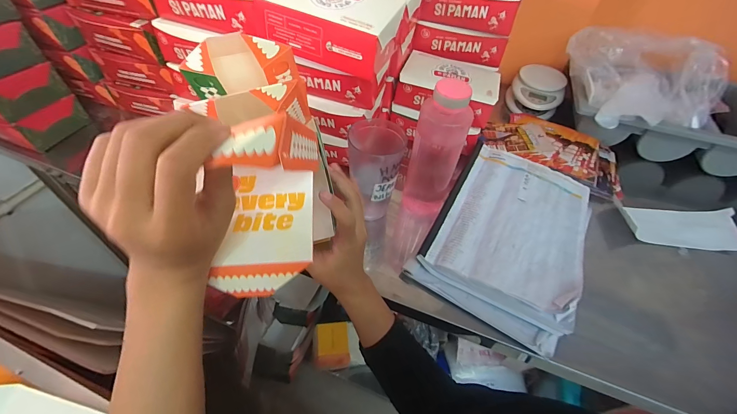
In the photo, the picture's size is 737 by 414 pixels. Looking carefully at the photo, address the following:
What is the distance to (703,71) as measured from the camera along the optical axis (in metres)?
0.59

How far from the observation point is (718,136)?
1.889ft

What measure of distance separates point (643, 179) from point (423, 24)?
58.6 centimetres

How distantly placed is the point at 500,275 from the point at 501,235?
2.72 inches

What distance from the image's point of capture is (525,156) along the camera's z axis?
0.63 metres

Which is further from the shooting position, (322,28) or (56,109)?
(56,109)

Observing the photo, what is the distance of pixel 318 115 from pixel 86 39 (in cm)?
45.1

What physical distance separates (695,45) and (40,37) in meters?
1.18

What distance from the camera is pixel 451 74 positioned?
0.58 metres

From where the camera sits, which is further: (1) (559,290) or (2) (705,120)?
(2) (705,120)

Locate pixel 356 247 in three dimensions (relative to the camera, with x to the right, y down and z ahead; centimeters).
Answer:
(-1.3, 4.6, 35.9)

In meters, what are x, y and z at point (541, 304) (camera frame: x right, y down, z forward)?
(0.210, 0.118, 0.389)

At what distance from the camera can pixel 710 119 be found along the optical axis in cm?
62.7

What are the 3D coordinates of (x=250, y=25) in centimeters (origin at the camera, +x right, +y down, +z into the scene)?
(-16.9, -25.9, 45.8)

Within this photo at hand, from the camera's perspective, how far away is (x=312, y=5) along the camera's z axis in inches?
16.30

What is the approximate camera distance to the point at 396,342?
44.1cm

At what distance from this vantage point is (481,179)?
550mm

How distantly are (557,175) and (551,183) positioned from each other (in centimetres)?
3.2

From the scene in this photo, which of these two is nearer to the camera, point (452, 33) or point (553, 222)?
point (553, 222)

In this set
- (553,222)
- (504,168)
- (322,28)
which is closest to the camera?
(322,28)

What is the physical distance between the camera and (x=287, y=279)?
257 millimetres

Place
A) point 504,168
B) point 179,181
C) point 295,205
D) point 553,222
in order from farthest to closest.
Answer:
point 504,168
point 553,222
point 295,205
point 179,181

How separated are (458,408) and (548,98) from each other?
66.2 cm
